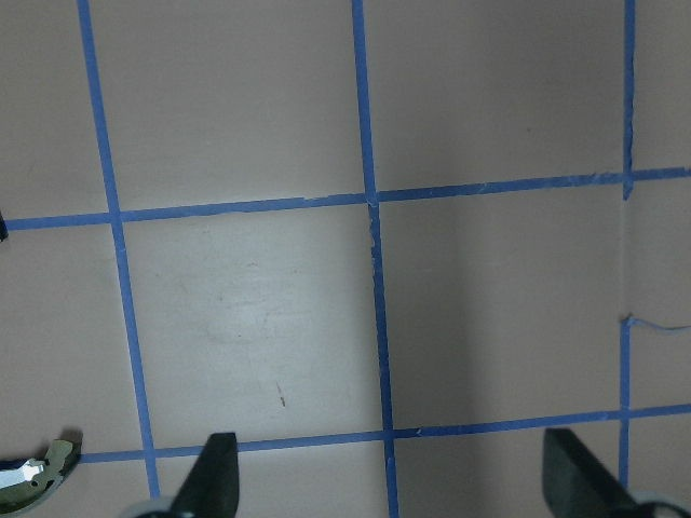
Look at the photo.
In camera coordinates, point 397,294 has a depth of 48.3 cm.
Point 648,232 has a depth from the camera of 48.0 cm.
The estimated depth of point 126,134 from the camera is 45.1 cm.
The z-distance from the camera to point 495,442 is 51.1 cm.
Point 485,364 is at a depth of 49.7 cm.
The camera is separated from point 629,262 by 48.4 cm.
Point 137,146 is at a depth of 45.3 cm.
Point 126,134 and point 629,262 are 48.8 cm apart.
